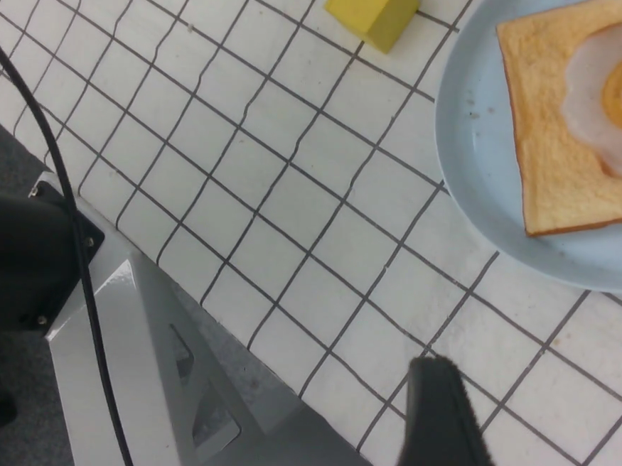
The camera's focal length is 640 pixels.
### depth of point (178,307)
20.5 inches.

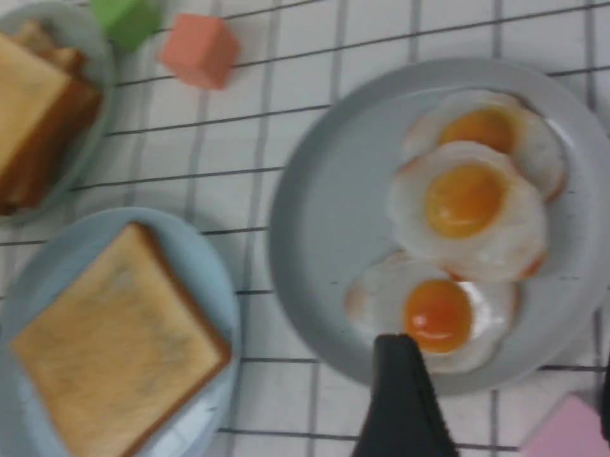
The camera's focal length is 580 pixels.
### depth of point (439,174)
12.6 inches.

